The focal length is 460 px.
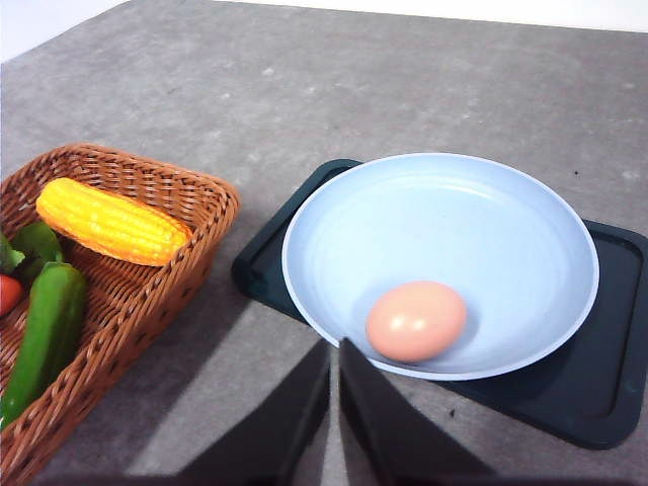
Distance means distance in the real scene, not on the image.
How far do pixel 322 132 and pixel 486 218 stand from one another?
0.199 m

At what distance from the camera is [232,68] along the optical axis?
59.1 cm

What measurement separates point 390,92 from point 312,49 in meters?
0.163

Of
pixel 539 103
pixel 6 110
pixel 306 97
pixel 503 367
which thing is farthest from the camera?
pixel 6 110

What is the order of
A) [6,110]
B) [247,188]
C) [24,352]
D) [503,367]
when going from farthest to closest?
[6,110], [247,188], [24,352], [503,367]

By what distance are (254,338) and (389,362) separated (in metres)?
0.093

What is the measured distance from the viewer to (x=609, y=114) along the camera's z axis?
0.431 m

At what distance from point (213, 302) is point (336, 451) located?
0.450ft

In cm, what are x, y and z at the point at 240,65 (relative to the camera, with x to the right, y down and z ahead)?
(-11.9, -22.8, 59.3)

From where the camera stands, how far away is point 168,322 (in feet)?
1.016

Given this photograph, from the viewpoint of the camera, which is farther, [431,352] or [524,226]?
[524,226]

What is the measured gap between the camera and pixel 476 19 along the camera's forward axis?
2.007 feet

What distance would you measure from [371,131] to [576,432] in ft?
1.036

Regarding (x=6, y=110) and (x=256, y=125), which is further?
(x=6, y=110)

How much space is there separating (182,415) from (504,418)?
0.597ft

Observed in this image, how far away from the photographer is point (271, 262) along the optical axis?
33.9 cm

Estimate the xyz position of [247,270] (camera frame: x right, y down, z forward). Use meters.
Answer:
(-0.062, 0.021, 0.332)

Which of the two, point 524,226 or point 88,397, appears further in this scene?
point 524,226

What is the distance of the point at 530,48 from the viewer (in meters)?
0.540

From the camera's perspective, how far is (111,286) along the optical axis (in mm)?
332

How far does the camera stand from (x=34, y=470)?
24.6cm

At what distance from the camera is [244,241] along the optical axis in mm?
366

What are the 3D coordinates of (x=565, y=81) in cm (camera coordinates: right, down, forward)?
(24.3, -16.7, 48.0)
